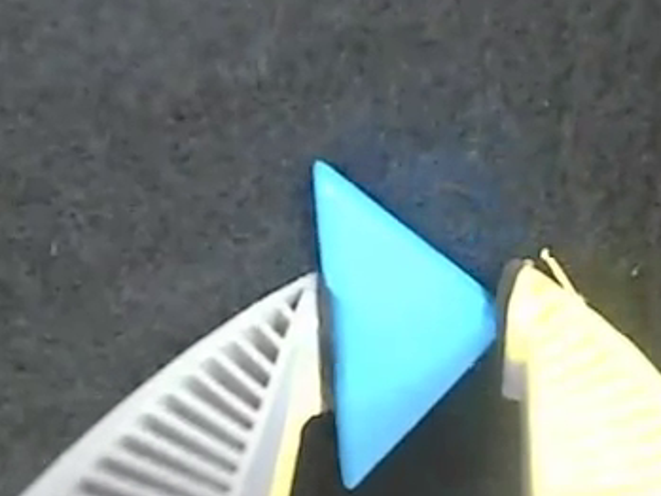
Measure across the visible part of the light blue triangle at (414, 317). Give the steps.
Actual span ≈ 2.3 cm
Endpoints: (322, 326), (495, 310)
Apparent span = sqrt((495 - 322)^2 + (326 - 310)^2) = 174 px
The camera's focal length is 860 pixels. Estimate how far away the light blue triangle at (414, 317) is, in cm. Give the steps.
Distance = focal length * actual span / apparent span = 860 * 2.3 / 174 = 11.4 cm
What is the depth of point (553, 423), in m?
0.09
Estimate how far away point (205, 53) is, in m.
0.10
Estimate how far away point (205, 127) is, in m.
0.10
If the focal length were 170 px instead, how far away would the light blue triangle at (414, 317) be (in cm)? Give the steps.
Distance = focal length * actual span / apparent span = 170 * 2.3 / 174 = 2.2 cm
